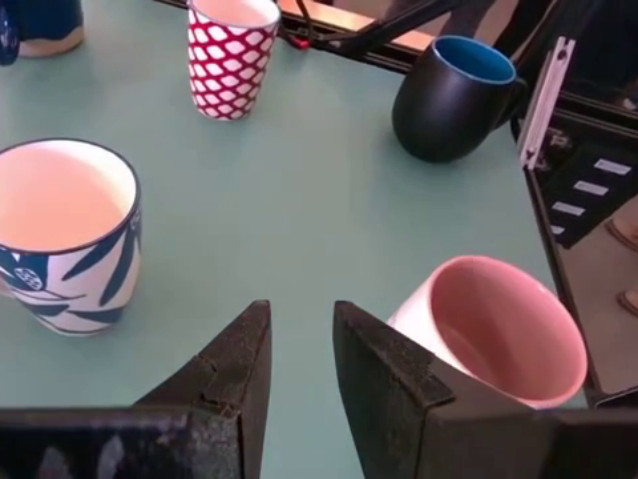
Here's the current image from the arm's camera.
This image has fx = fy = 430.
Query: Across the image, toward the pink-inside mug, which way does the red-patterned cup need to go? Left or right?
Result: right
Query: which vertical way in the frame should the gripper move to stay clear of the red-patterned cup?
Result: down
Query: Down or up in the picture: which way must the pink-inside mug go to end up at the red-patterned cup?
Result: up
